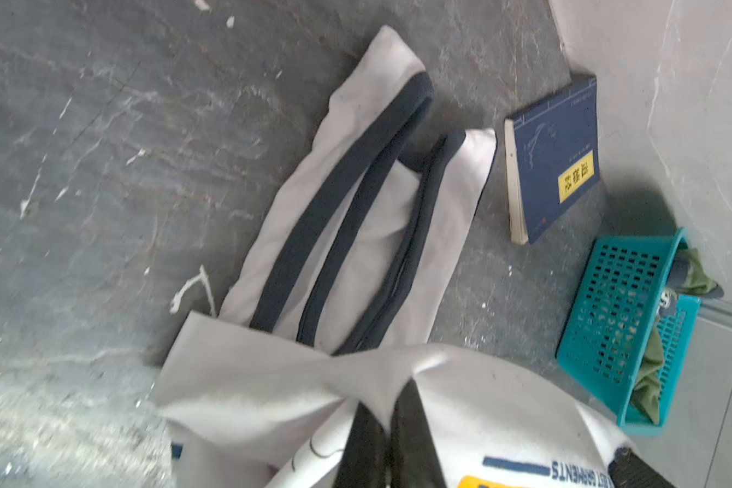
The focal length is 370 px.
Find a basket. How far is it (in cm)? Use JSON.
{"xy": [629, 263], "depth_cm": 50.7}
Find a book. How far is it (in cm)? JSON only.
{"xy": [549, 134], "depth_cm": 39.5}
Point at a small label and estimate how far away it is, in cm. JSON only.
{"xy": [582, 170], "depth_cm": 45.6}
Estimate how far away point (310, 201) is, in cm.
23.6
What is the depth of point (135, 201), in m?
0.175
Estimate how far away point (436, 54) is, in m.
0.285
